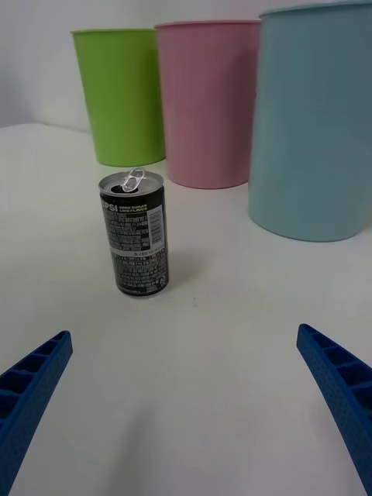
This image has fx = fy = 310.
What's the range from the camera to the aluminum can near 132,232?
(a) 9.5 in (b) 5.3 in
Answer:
(a)
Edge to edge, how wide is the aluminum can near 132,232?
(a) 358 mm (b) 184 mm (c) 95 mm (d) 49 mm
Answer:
(d)
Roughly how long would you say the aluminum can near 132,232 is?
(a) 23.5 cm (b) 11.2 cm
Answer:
(b)
